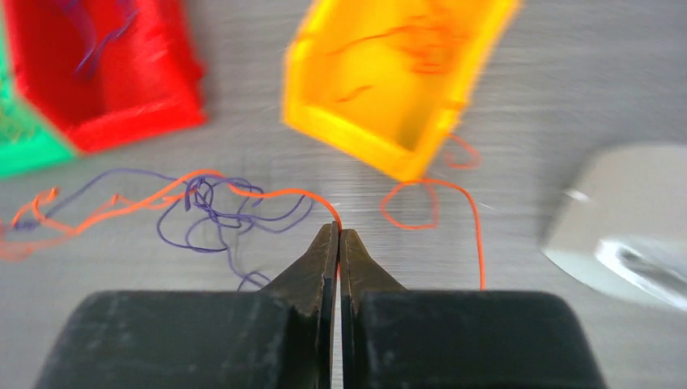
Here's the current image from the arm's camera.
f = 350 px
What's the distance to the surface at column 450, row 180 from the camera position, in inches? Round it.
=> Around 12 in.
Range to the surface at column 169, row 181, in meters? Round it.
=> 0.33 m or so.
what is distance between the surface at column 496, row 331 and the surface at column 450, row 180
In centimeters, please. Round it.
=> Close to 29 cm.
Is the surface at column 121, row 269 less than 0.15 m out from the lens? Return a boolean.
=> false
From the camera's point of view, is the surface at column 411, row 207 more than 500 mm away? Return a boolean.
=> false
